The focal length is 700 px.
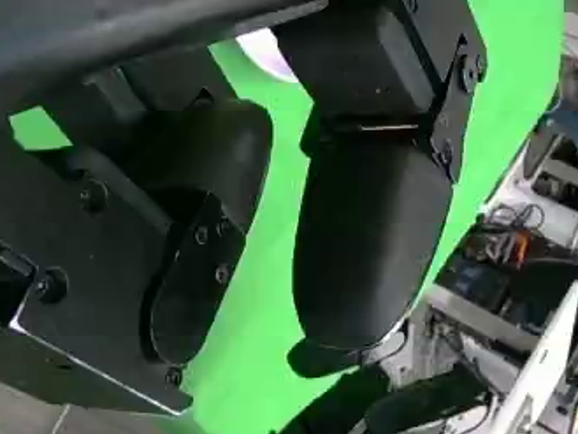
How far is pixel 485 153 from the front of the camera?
2.444 ft

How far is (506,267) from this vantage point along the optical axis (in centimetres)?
271.6

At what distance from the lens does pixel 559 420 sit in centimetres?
277.0

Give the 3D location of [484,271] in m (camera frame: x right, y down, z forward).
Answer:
(0.781, 0.220, 2.728)

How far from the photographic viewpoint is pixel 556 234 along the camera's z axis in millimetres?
2709

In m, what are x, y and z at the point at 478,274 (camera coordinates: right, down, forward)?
(0.760, 0.234, 2.732)

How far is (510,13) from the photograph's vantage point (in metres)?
0.645

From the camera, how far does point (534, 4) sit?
687 mm

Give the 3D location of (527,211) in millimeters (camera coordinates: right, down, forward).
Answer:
(979, -20, 2756)

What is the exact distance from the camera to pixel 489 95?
2.262 feet

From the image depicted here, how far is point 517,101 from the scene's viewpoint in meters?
0.758

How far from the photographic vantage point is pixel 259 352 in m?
0.519
